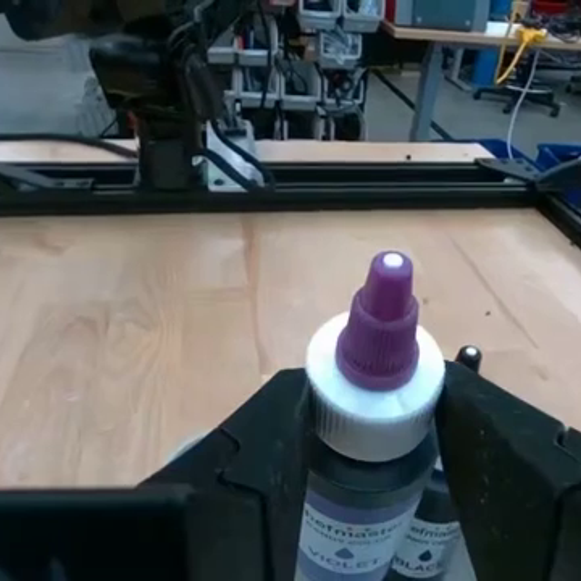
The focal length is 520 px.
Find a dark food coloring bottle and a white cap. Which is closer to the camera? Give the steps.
Dark food coloring bottle: at (425, 554), depth ≈ 19.4 cm
White cap: at (372, 422), depth ≈ 8.9 cm
Compare the depths: 8.9 < 19.4
Closer to the camera: white cap
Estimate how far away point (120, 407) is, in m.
0.28
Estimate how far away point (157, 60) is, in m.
0.39
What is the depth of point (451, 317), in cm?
37.1
